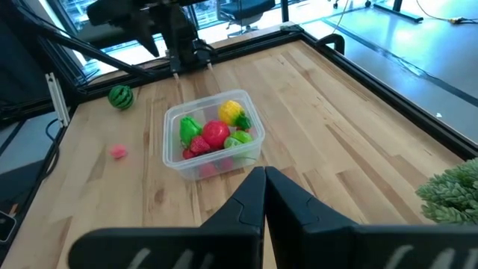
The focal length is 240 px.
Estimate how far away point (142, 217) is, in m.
0.38
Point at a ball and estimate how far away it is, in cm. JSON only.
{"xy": [120, 96], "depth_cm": 62.2}
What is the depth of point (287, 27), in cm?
83.9
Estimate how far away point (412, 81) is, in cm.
196.0
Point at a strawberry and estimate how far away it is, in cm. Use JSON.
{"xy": [199, 148], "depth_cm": 44.1}
